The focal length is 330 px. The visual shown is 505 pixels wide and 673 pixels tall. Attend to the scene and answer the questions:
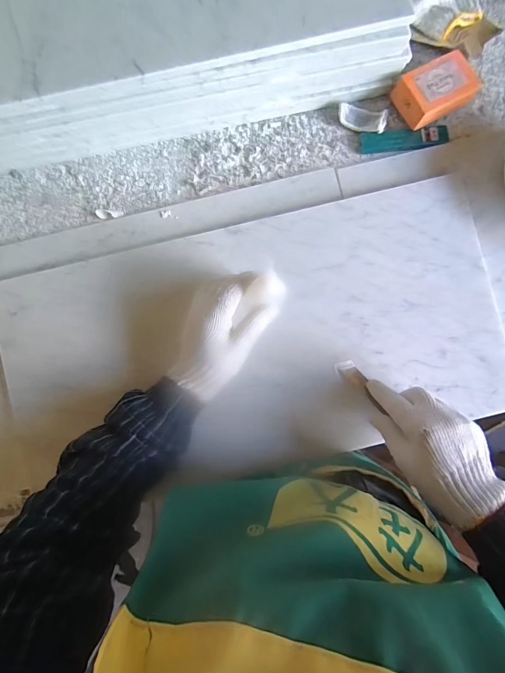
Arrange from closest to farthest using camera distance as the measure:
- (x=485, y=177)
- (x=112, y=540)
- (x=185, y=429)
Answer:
(x=112, y=540) → (x=185, y=429) → (x=485, y=177)

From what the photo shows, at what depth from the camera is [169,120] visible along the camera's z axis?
1.373ft

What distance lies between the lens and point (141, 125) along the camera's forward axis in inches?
16.34

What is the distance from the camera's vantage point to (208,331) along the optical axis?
32.9 cm

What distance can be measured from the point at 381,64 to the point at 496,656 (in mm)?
550

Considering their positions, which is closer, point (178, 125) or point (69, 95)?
point (69, 95)

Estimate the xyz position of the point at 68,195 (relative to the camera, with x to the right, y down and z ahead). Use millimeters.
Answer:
(-240, -184, 433)

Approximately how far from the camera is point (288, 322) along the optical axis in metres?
0.41

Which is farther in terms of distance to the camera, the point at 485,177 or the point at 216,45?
the point at 485,177

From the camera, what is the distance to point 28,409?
39.2 centimetres

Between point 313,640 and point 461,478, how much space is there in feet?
0.71

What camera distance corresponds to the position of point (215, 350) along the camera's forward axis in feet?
1.10

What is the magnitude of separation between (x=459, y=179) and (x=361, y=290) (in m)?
0.19

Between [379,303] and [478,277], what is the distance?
13.0 cm

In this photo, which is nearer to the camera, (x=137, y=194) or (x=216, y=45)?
(x=216, y=45)

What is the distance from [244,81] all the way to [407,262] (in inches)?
11.30

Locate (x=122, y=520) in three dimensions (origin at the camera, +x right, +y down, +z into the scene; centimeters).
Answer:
(-11.4, 16.0, 28.0)

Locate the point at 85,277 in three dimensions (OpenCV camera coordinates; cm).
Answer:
(-20.6, -7.2, 40.4)

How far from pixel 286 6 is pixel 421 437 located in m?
0.47

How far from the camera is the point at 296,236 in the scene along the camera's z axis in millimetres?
415

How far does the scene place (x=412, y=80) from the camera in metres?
0.42

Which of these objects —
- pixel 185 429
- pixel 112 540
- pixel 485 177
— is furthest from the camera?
pixel 485 177

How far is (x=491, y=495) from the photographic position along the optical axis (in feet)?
0.97
